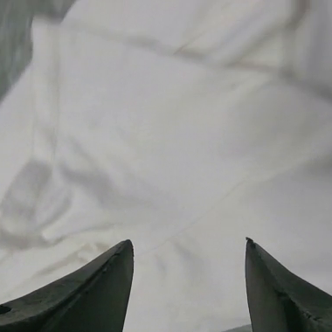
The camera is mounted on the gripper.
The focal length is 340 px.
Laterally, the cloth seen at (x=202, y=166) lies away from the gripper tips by 0.006 m right.
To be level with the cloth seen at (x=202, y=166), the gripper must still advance 0.086 m.
